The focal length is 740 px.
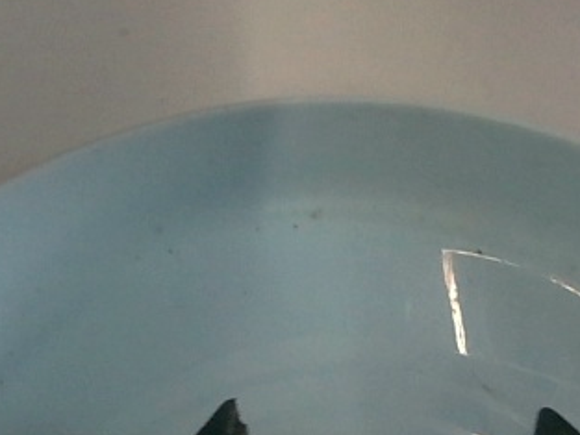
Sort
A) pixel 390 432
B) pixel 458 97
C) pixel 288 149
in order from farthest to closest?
pixel 458 97, pixel 288 149, pixel 390 432

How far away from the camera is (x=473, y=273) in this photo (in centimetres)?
13.0

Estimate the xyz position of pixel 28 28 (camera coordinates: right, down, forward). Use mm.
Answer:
(-59, -43, 175)

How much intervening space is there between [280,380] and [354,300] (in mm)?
19

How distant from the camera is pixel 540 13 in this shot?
17.9 cm

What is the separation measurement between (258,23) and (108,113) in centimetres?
4.2

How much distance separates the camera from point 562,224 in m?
0.132

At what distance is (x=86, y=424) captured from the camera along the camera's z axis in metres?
0.118

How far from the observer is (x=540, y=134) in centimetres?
13.0

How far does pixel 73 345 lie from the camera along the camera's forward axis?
0.409 feet

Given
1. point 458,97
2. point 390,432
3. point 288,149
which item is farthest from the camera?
point 458,97

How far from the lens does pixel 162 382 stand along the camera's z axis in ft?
0.399

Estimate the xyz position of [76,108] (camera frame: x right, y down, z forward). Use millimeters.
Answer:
(-45, -23, 161)

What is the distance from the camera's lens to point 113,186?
0.131 metres

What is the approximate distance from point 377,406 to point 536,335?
0.030m

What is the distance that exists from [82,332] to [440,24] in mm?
108

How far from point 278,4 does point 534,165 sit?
3.07 inches

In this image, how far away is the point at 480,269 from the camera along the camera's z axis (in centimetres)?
13.1

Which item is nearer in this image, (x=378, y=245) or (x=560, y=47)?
(x=378, y=245)

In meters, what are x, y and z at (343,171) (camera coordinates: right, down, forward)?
(0.010, -0.008, 0.139)

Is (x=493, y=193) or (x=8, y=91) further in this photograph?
(x=8, y=91)

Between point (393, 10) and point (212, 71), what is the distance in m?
0.047
